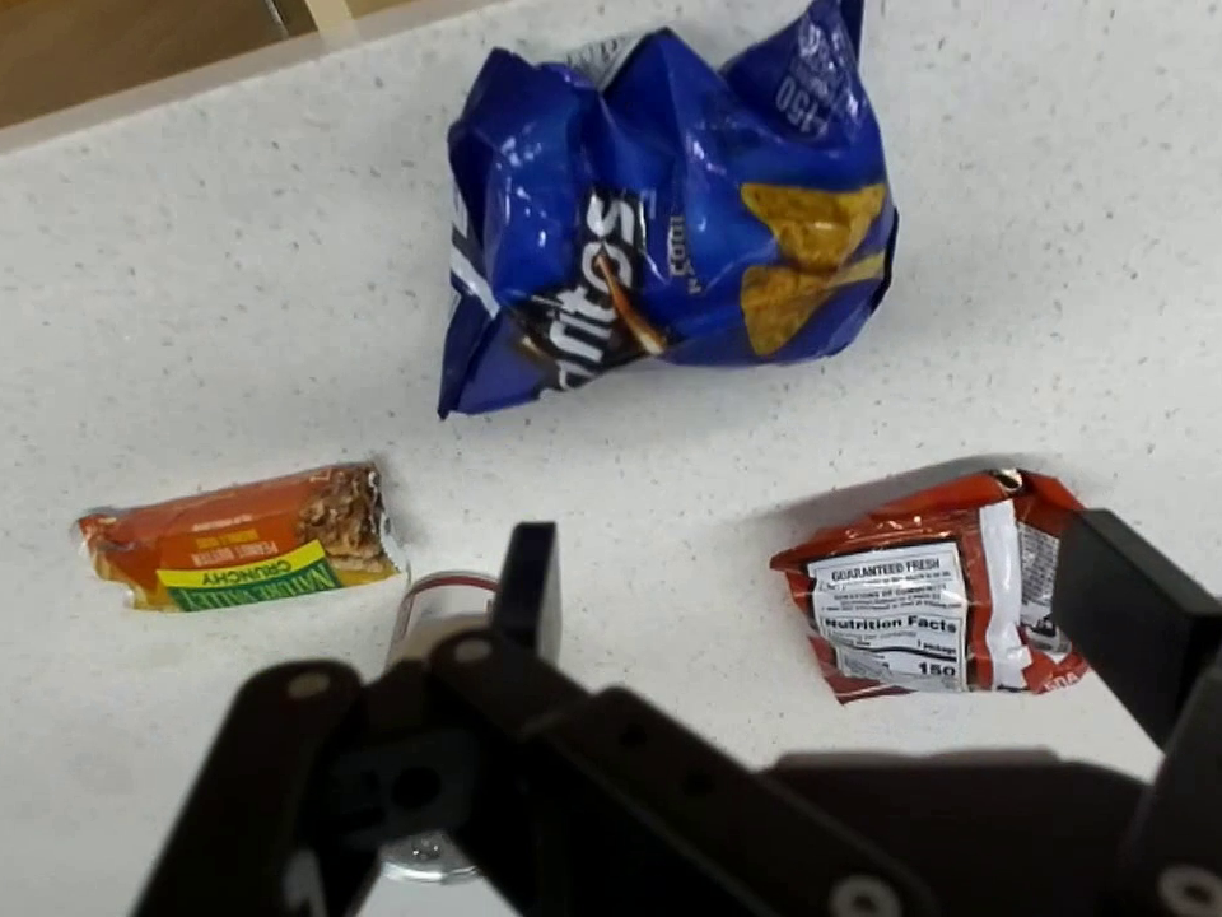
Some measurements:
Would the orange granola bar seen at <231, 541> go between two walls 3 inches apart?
yes
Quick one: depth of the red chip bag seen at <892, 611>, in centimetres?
32.8 centimetres
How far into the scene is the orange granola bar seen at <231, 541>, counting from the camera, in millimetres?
332 millimetres
